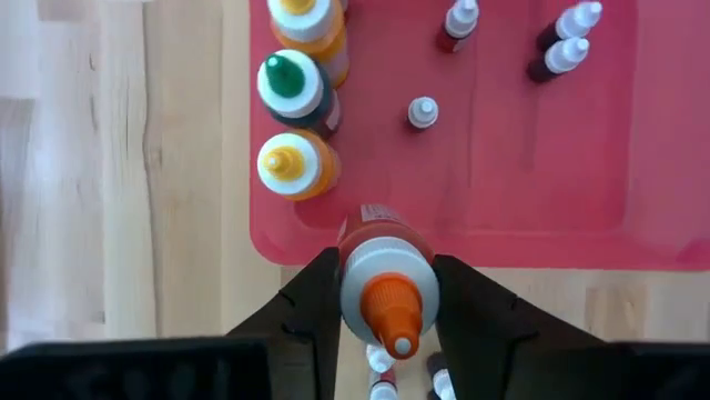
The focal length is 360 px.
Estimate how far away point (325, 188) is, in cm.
18.6
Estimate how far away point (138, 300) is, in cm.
26.5
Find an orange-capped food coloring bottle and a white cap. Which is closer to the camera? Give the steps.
Orange-capped food coloring bottle: pixel (296, 160), depth ≈ 15.2 cm
White cap: pixel (566, 55), depth ≈ 20.3 cm
Comparison: 15.2 < 20.3
Closer: orange-capped food coloring bottle
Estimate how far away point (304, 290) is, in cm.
7.6
